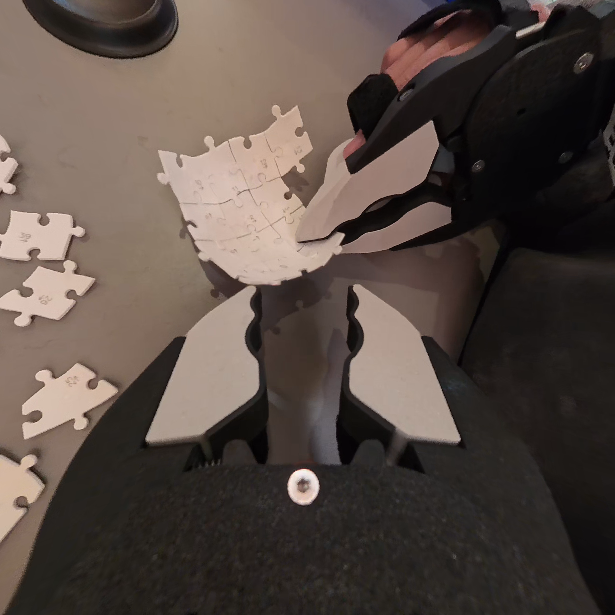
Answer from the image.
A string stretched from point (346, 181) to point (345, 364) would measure 11.3 centimeters.
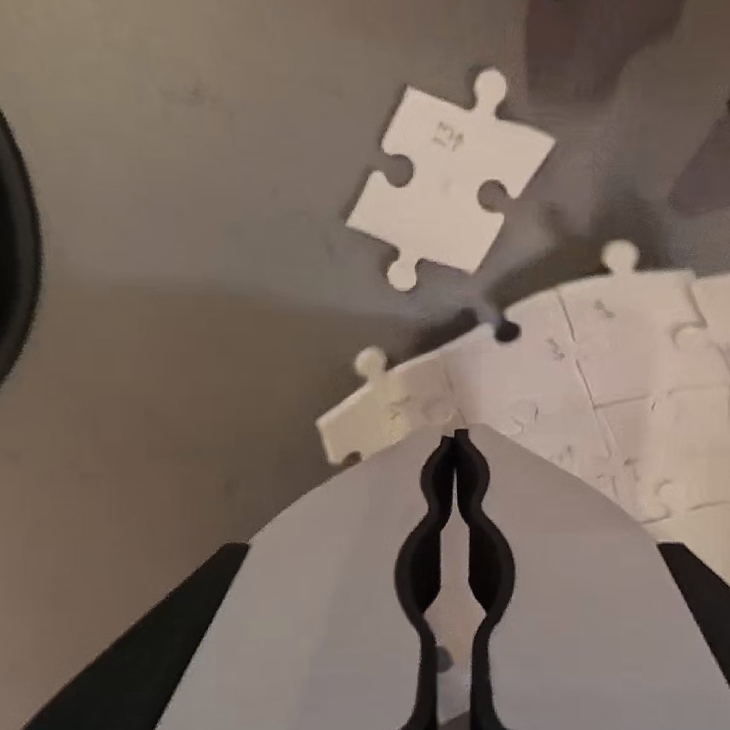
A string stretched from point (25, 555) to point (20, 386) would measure 3.6 centimeters.
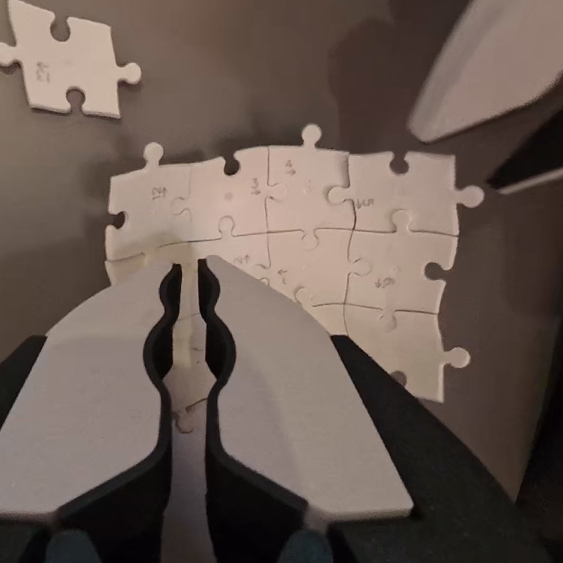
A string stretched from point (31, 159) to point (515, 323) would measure 21.4 centimeters.
